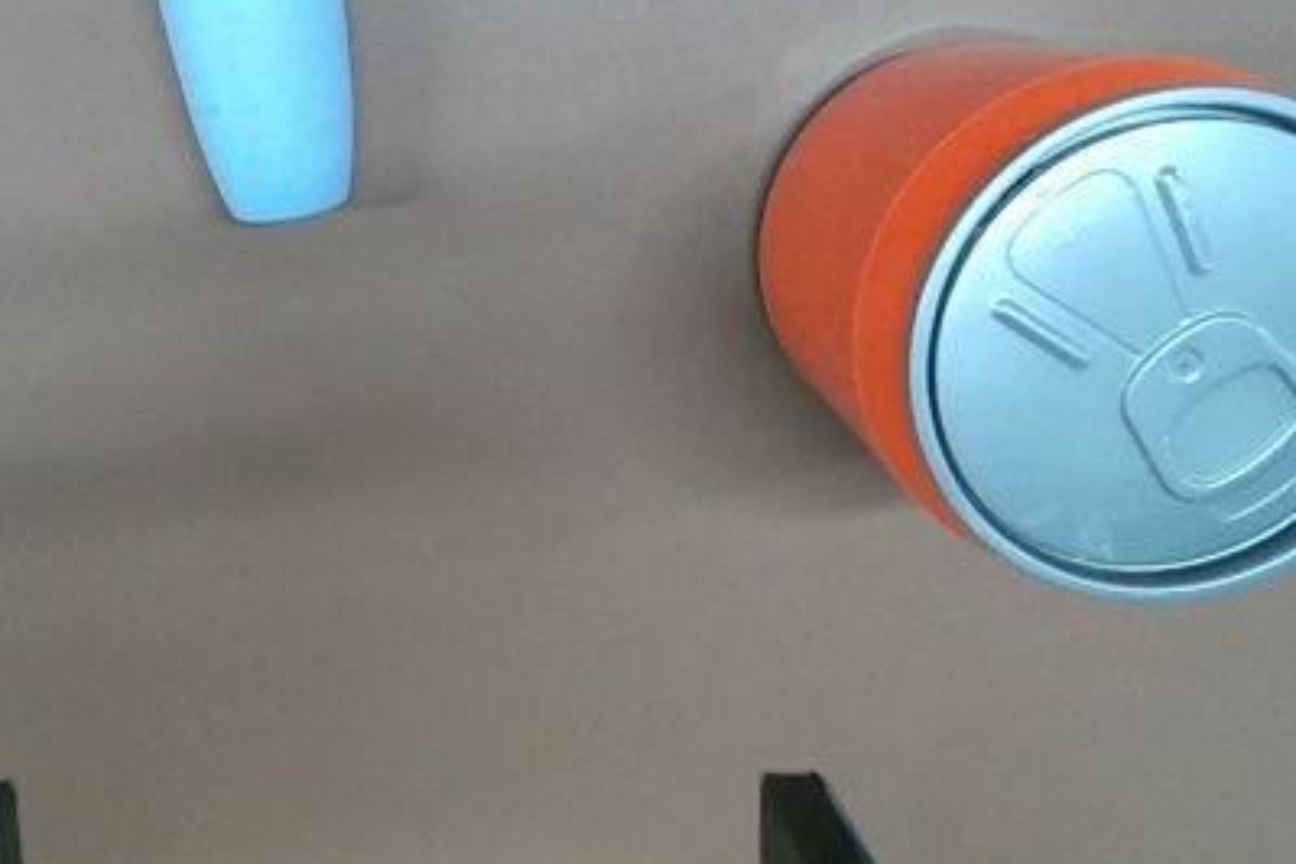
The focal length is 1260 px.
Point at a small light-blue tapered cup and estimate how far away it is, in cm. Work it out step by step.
Pixel: (261, 53)
Edge pixels: (188, 104), (349, 77)
Span in pixels = sqrt((349 - 188)**2 + (104 - 77)**2) = 163 px
Real span ~ 6.6 cm
Distance = focal length * real span / span in pixels = 1260 * 6.6 / 163 = 51.0 cm
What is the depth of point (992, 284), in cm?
38.2
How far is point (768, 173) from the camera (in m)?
0.572
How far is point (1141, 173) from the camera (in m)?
0.371
